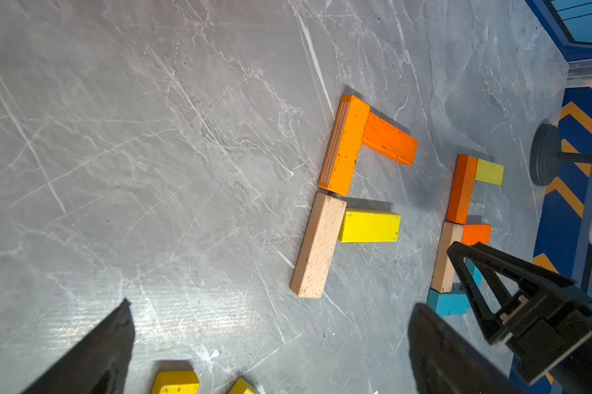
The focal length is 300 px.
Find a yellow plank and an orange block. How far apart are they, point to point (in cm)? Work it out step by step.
Yellow plank: pixel (366, 225), depth ≈ 30.3 cm
Orange block: pixel (351, 117), depth ≈ 27.9 cm
Gap across the image ≈ 10.3 cm
Depth gap = 30.3 − 27.9 = 2.4 cm
Straight-line distance = √(gap across the image² + depth gap²) = √(10.3² + 2.4²) = 10.6 cm
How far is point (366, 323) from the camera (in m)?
0.338
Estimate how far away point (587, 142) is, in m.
0.638
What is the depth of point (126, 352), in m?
0.087
